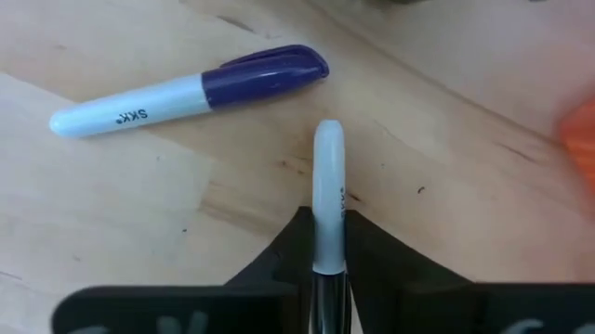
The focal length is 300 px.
How far does the camera sit from the purple-capped marker @ x=186, y=88?
1) 5cm
2) 15cm
3) 24cm
4) 9cm
Answer:
4) 9cm
Which is further off, the point at x=373, y=64 or the point at x=151, y=292?
1) the point at x=151, y=292
2) the point at x=373, y=64
Answer:
2) the point at x=373, y=64
How far from the camera would you say the white-barrelled marker @ x=327, y=186 is?
1) 9cm
2) 4cm
3) 6cm
4) 14cm
Answer:
1) 9cm
Measure the straight-line distance from the purple-capped marker @ x=186, y=88 to the white-barrelled marker @ x=327, y=186.
1) 10cm
2) 5cm
3) 3cm
Answer:
2) 5cm
Quick check: how far is the point at x=521, y=83 from the point at x=524, y=257?
1) 6cm
2) 3cm
3) 9cm
4) 4cm
Answer:
1) 6cm
Estimate depth: the point at x=314, y=154.
1) 5cm
2) 9cm
Answer:
2) 9cm
Estimate the distance between the camera and the point at x=521, y=83.
1) 4cm
2) 10cm
Answer:
2) 10cm
For this image, determine the depth of the point at x=139, y=65.
1) 32cm
2) 17cm
3) 9cm
4) 5cm
Answer:
3) 9cm
